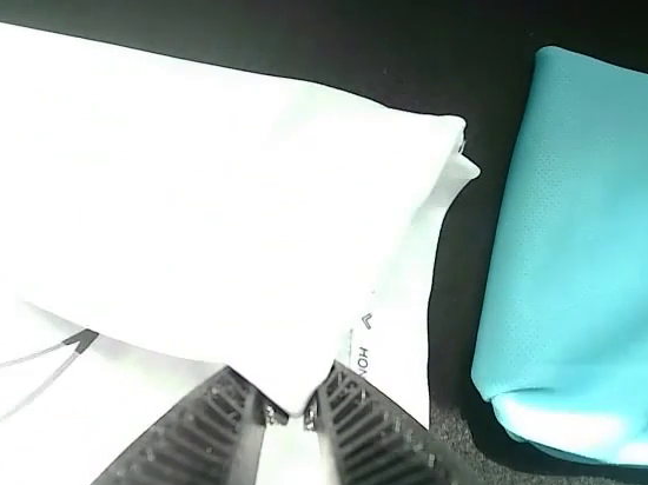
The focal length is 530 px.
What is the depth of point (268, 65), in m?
0.20
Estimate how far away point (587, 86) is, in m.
0.19
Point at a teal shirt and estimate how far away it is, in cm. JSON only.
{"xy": [599, 259], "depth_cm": 18.3}
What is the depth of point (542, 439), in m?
0.17
